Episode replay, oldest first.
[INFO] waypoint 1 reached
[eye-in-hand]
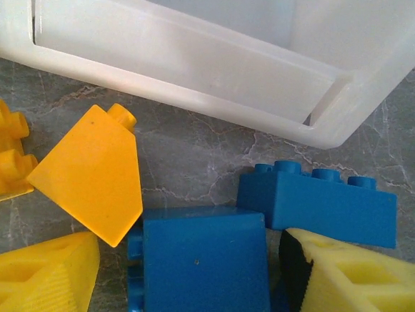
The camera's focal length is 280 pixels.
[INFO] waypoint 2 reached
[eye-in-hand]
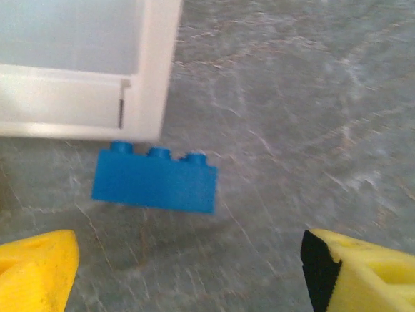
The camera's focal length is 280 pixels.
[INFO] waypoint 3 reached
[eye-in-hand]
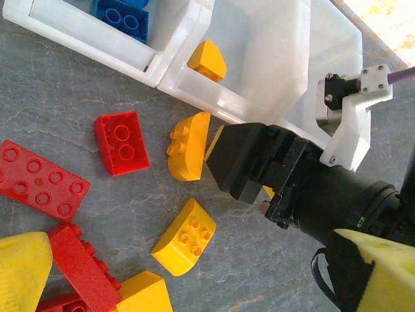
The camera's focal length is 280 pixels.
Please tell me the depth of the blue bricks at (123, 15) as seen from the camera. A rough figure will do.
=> ~10 in
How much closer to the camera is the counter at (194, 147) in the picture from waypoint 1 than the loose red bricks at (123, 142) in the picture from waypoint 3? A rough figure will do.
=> 4 in
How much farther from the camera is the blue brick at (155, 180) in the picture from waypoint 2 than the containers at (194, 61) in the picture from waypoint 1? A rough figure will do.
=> 1 in
